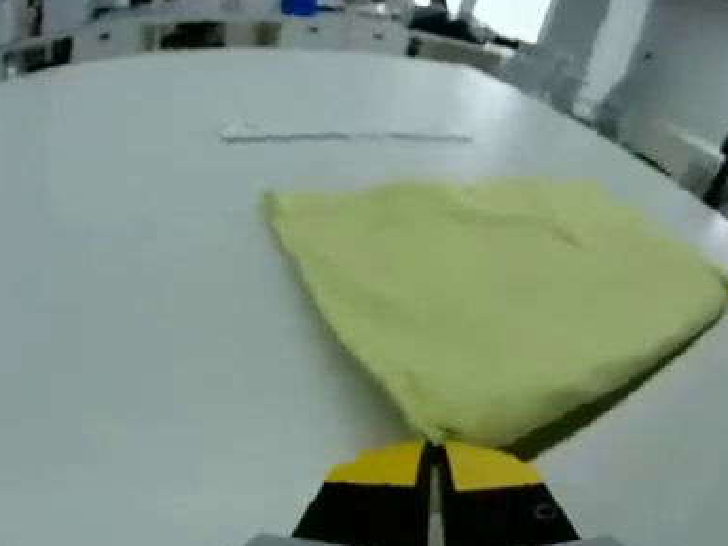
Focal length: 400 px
Prompt: In terms of distance to the camera, which is greater: the spot at [167, 256] or the spot at [304, 173]?
Response: the spot at [304, 173]

Prompt: The spot at [404, 364] and the spot at [103, 145]: which of them is farther from the lens?
Response: the spot at [103, 145]

Prompt: The spot at [649, 25] is how far from the spot at [167, 256]?
Response: around 517.9cm

Prompt: If I'm looking through this camera, how far away is the spot at [564, 315]?
Response: around 21.2cm

